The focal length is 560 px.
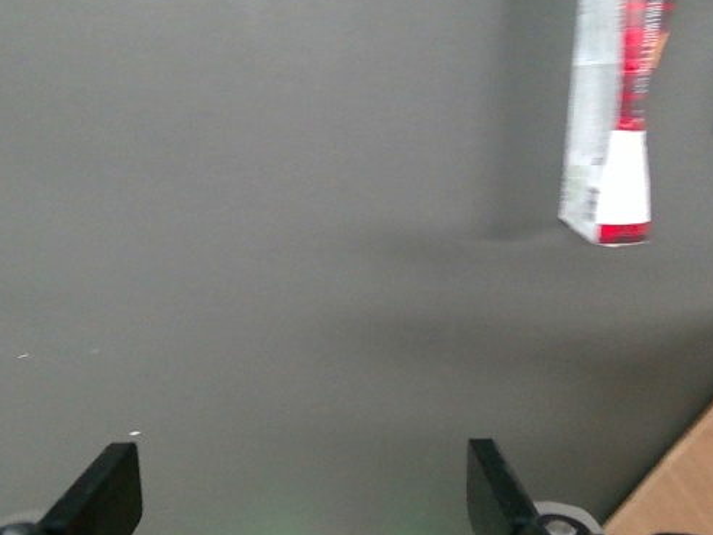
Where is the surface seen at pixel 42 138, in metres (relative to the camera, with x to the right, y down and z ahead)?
(-0.306, -0.126, 0.536)

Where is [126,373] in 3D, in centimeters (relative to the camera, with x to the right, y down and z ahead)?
(-25.4, 11.7, 61.3)

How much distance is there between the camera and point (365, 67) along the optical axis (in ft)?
1.679

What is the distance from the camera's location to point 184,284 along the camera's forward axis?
1.903 feet

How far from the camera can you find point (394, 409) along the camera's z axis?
0.619 meters

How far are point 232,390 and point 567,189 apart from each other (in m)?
0.404

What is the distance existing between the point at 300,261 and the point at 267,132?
0.430ft

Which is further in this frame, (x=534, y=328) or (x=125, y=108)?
(x=534, y=328)

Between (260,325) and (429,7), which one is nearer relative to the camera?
(429,7)

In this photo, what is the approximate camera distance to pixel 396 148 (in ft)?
1.751

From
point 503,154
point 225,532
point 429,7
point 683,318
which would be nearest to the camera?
point 429,7

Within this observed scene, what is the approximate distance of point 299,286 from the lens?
22.75 inches

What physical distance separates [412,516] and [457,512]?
0.053 m

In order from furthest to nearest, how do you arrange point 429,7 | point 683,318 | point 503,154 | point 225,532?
point 225,532, point 683,318, point 503,154, point 429,7

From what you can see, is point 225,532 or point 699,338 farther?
point 225,532

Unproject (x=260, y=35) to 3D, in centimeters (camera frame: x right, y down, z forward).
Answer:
(-8.8, -21.0, 50.5)

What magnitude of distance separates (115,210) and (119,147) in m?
0.064

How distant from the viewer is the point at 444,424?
2.043ft

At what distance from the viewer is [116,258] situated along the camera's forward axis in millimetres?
572

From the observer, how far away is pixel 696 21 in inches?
19.54

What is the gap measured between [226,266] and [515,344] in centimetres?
31.0

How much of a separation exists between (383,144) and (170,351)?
31.6cm

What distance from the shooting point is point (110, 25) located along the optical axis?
504 millimetres
